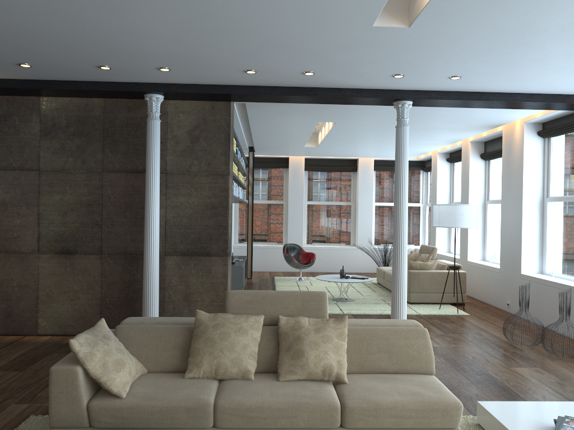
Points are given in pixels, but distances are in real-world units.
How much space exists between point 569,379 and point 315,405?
121 inches

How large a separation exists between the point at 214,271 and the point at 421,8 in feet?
12.6

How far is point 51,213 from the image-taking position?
6018 millimetres

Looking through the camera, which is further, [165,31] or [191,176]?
[191,176]

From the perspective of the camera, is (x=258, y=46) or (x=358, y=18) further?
(x=258, y=46)

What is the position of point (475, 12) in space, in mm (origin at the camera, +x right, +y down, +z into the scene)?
(1331, -1438, 3518)

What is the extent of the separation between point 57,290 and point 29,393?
2058mm

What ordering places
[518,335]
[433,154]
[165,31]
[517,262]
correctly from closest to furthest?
[165,31], [518,335], [517,262], [433,154]

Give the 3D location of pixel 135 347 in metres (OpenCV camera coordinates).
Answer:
(-1.10, 0.96, 3.60)

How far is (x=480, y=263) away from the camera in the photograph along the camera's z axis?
30.1 ft

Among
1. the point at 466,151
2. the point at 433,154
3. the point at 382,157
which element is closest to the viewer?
the point at 466,151

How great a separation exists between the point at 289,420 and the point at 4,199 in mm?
4737

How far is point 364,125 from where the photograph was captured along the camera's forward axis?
8133 millimetres

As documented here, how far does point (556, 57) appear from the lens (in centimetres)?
448

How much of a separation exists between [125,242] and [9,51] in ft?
8.00

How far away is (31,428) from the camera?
136 inches

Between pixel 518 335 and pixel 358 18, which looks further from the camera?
pixel 518 335

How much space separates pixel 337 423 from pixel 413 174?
11042 mm

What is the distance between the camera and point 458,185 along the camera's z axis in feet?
36.6

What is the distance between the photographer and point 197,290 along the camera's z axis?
6093 mm

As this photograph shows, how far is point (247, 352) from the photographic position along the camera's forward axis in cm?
349

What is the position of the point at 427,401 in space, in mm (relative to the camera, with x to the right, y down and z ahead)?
(891, 1178, 3141)

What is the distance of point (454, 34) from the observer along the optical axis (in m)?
3.96
